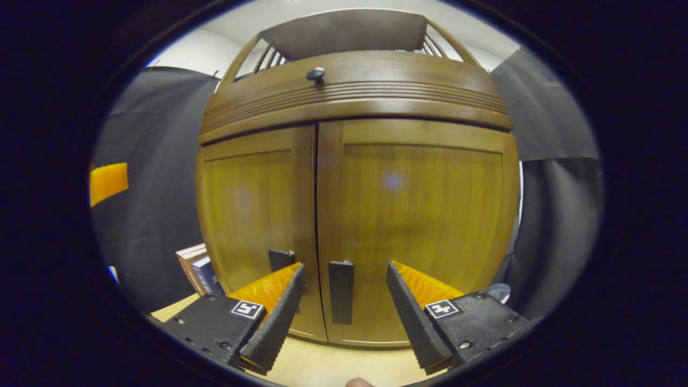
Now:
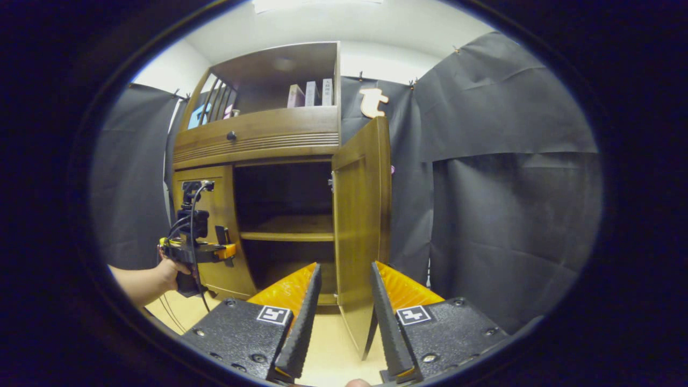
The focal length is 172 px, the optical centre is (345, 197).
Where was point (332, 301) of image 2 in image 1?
hidden
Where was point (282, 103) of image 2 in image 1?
hidden
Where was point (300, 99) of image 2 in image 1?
hidden
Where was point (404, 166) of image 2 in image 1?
hidden
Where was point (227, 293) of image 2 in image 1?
hidden
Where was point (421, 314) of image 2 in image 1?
on the gripper
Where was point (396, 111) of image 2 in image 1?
hidden
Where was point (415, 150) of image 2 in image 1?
hidden
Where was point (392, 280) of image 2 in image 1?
on the gripper
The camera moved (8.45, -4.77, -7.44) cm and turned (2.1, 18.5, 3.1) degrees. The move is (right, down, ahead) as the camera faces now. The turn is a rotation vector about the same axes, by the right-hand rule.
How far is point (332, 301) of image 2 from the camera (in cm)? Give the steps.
Match in image 1: hidden, so can't triangulate
Estimated depth: about 50.4 cm
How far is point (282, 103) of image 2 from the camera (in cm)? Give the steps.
Match in image 1: hidden, so can't triangulate
Estimated depth: about 79.1 cm
